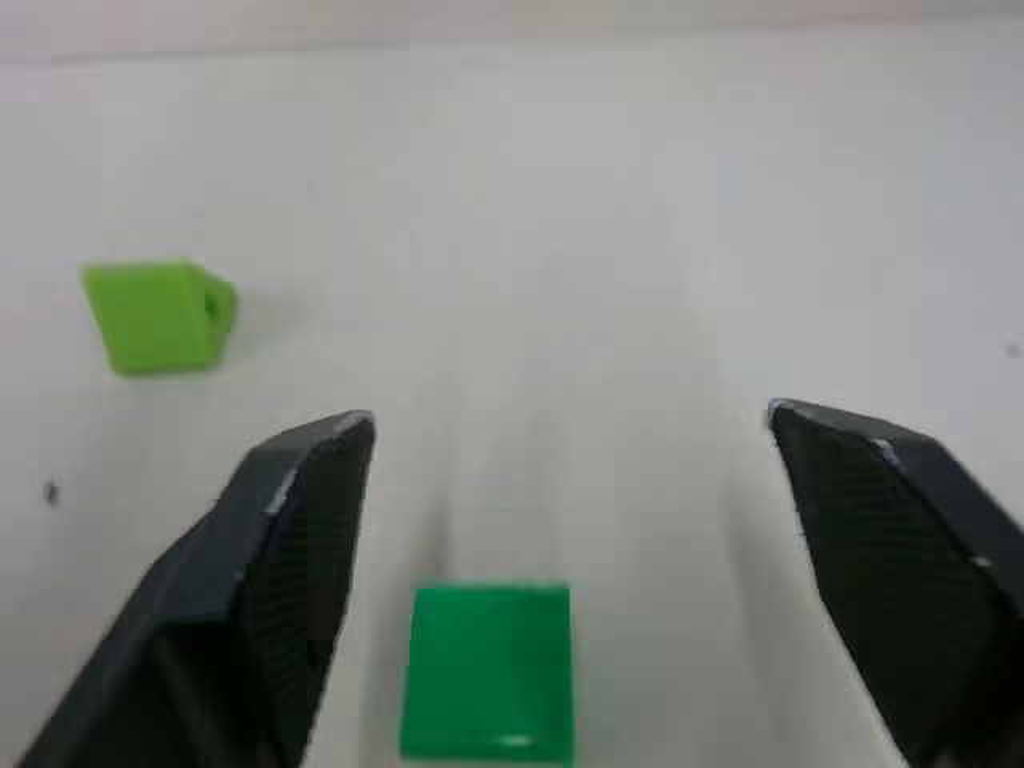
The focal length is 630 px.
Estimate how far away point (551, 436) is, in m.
0.16
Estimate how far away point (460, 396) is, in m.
0.17
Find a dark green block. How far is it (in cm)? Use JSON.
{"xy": [488, 669], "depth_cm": 10.8}
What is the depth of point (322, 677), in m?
0.08
